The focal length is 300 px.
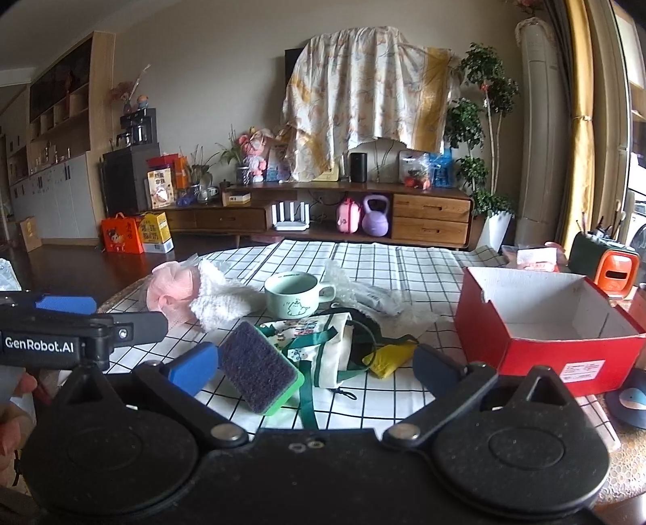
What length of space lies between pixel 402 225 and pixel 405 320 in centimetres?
140.4

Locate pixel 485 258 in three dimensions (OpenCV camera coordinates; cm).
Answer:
(45.2, -4.6, 71.8)

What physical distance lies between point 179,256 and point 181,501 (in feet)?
7.501

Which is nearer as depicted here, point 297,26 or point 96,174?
point 297,26

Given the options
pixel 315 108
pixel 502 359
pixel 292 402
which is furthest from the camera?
pixel 315 108

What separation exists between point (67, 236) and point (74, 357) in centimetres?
368.6

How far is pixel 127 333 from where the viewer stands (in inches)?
5.36

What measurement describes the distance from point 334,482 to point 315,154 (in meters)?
2.089

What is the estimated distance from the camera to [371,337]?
40.8 centimetres

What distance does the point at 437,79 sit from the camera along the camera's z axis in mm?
1559

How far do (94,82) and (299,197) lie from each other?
8.033ft

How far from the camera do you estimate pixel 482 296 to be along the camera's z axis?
36.4 centimetres

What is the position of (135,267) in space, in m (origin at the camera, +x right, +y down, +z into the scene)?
(-1.337, -0.055, 1.932)

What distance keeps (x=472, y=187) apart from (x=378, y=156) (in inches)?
27.07

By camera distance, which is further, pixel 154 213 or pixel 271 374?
pixel 154 213

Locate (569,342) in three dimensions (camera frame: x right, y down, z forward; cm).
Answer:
(27.9, 7.5, 24.0)

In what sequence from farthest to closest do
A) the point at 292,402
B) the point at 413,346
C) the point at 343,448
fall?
the point at 413,346 → the point at 292,402 → the point at 343,448

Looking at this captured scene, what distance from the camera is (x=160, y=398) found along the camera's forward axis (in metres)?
0.066

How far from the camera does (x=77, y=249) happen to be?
2.403 meters

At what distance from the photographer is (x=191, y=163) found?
2260 mm

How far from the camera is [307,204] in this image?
200.9 cm

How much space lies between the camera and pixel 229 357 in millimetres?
345

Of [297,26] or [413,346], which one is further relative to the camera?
[297,26]
